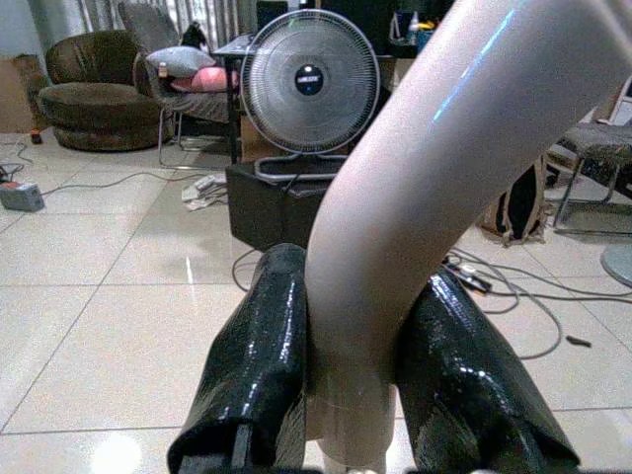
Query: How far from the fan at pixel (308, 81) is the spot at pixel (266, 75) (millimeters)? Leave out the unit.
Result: 133
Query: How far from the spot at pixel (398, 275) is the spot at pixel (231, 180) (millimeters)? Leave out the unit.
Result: 1399
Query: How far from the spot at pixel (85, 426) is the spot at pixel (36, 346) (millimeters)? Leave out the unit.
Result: 321
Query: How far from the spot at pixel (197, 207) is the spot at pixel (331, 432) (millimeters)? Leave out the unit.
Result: 1747
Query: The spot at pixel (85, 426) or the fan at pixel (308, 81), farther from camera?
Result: fan at pixel (308, 81)
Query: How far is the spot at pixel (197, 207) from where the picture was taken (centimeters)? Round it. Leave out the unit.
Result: 174
